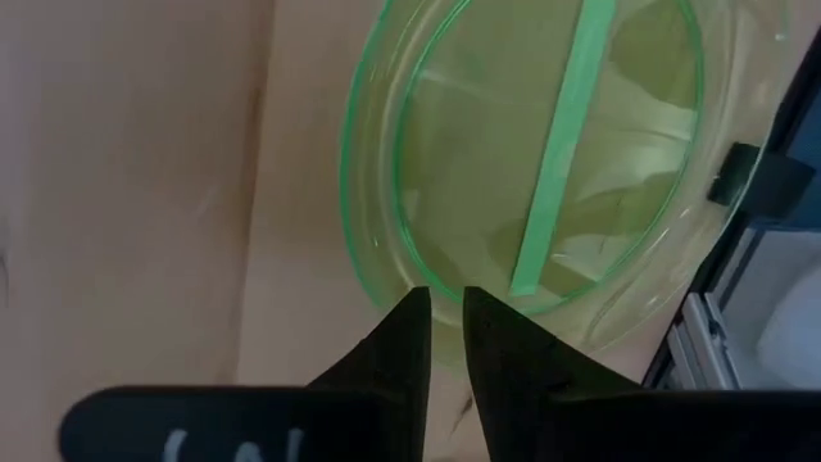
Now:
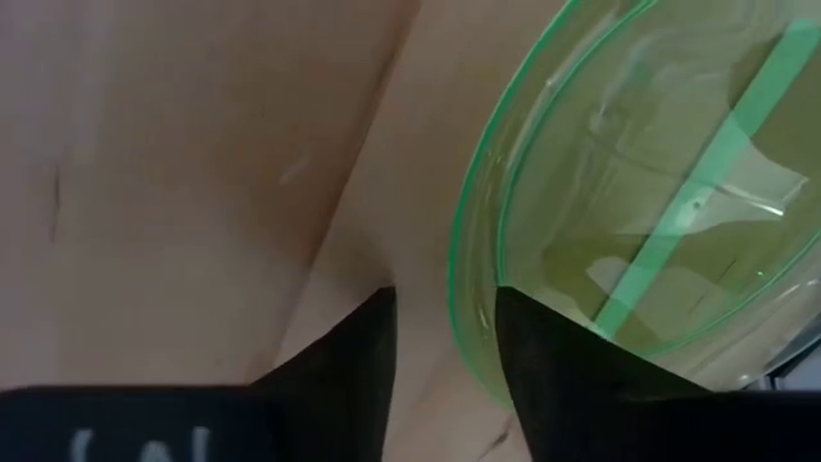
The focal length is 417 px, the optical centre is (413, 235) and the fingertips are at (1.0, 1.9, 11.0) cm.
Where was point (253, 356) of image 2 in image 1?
[215, 368]
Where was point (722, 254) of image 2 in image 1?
[606, 212]
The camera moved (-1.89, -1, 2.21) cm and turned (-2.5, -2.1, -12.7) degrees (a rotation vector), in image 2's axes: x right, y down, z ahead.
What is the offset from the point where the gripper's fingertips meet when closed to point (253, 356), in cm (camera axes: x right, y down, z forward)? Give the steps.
Match in image 1: (215, 368)
Lens distortion: small
Corrected for the turn = (215, 368) rotated by (2.5, 2.1, 12.7) degrees = (214, 303)
Disparity in y = 303 − 356 = -53 px
Pixels from centre = 303 − 235 = 68 px
Depth = (focal length × move down − pixels from centre × move ahead) / disparity = (417 × (-1) − 68 × 2.21) / (-53) = (-417 − 150.28) / (-53) = -567.28 / (-53) = 10.7 cm
Right of the camera = (x − centre x) × depth / focal length = (253 − 413) × 10.7 / 417 = -4.1 cm
Down from the camera = (y − centre y) × depth / focal length = (356 − 235) × 10.7 / 417 = 3.1 cm
Offset = (right, down, depth) − fingertips = (-4.1, 3.1, 10.7) − (1.0, 1.9, 11.0) = (-5.1, 1.2, -0.3) cm
Is that point where the fingertips would close? no
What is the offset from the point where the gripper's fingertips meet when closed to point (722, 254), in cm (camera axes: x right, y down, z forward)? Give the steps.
Match in image 1: (606, 212)
Lens distortion: small
Corrected for the turn = (606, 212) rotated by (2.5, 2.1, 12.7) degrees = (627, 239)
Disparity in x = 627 − 722 = -95 px
Pixels from centre = 627 − 413 = 214 px
Depth = (focal length × move right − pixels from centre × move ahead) / disparity = (417 × (-1.89) − 214 × 2.21) / (-95) = (-788.13 − 472.94) / (-95) = -1261.07 / (-95) = 13.3 cm
Right of the camera = (x − centre x) × depth / focal length = (722 − 413) × 13.3 / 417 = 9.9 cm
Down from the camera = (y − centre y) × depth / focal length = (254 − 235) × 13.3 / 417 = 0.6 cm
Offset = (right, down, depth) − fingertips = (9.9, 0.6, 13.3) − (1.0, 1.9, 11.0) = (8.9, -1.3, 2.3) cm
Is that point where the fingertips would close? no
